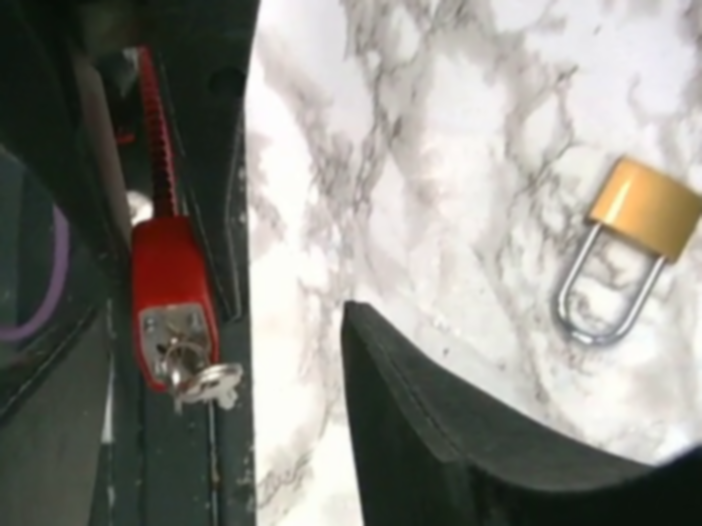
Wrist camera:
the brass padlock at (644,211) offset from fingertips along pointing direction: 20.7 cm.
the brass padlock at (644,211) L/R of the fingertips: Right.
